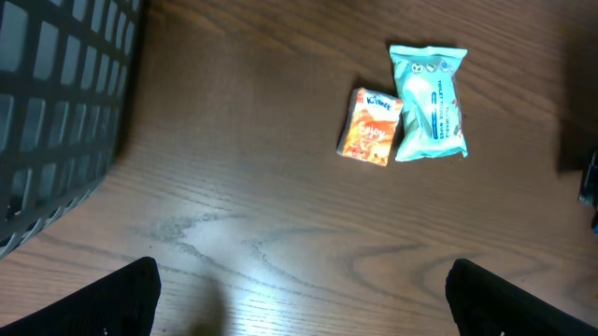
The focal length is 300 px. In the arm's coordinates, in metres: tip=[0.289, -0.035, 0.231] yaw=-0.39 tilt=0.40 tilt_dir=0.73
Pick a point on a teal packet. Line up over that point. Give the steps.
Teal packet: pixel (426, 65)
Spot straight below the gripper: (260, 177)
Offset right in the image ≈ 0.167 m
Offset up in the image ≈ 0.118 m
Image right, in the arm's axes = (cos(yaw), sin(yaw)) = (cos(-0.39), sin(-0.39)) = (0.925, -0.380)
Image up, in the arm's axes = (-sin(yaw), cos(yaw)) = (0.380, 0.925)
Move = offset right × image right + offset up × image up = 0.167 × (0.925, -0.380) + 0.118 × (0.380, 0.925) = (0.199, 0.046) m
Target = tip + move = (0.289, -0.035) + (0.199, 0.046) = (0.488, 0.011) m
Length of the move = √(0.199² + 0.046²) = 0.204 m
Lined up already (within 0.02 m)? 0.204 ≥ 0.02, so no
